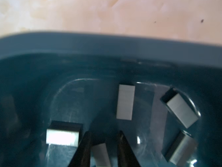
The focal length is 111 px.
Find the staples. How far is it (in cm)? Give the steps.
Pixel: (125, 101)
Edge pixels: (123, 119), (127, 84)
Apparent span = √((127 − 123)² + (119 − 84)²) = 35 px
Real span ≈ 2.7 cm
Distance = focal length × real span ÷ apparent span = 111 × 2.7 ÷ 35 = 8.6 cm
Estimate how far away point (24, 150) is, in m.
0.08
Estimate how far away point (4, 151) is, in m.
0.07
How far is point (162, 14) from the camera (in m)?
0.09
